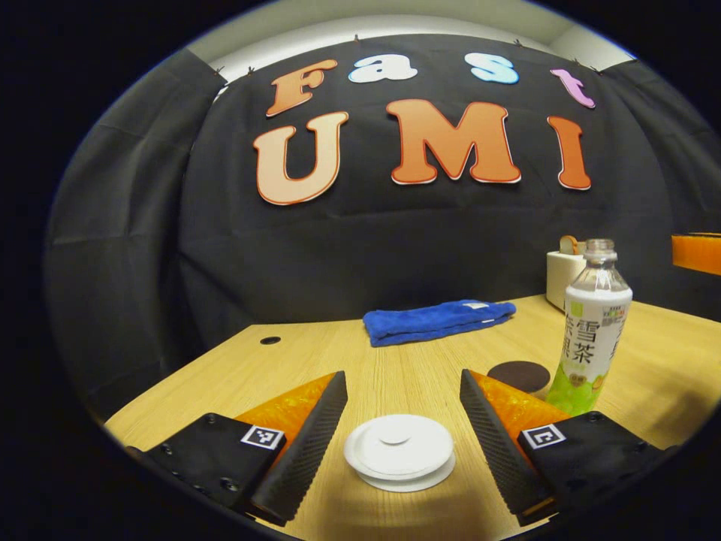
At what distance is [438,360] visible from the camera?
1.342 feet

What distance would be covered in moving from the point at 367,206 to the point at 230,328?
0.686 m

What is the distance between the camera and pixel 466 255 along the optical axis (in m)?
0.620

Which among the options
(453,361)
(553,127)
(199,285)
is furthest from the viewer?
(199,285)

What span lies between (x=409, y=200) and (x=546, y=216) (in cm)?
41.7

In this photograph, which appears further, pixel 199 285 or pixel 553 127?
pixel 199 285

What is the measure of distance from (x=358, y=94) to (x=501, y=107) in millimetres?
464

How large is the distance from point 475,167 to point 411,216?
247mm

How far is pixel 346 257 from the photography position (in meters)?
0.679

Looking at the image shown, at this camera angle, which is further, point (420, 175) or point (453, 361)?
point (420, 175)

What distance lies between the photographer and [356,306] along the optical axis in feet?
2.324

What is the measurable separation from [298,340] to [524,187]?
79.9cm

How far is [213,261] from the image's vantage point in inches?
28.77

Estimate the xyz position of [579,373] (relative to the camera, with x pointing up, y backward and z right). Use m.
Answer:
(-0.104, -0.123, 0.184)

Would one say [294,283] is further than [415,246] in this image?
Yes

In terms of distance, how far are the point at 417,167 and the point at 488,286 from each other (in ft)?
1.440

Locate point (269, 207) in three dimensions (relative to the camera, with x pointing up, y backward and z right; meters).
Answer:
(0.217, -0.689, -0.286)

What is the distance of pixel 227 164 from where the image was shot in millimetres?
700

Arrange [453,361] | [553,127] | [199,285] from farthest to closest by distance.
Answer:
[199,285] → [553,127] → [453,361]

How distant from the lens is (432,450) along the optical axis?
0.443ft

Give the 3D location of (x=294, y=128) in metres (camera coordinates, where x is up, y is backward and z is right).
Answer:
(0.529, -0.649, -0.241)

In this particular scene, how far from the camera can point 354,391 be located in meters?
0.342

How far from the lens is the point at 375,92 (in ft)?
1.884
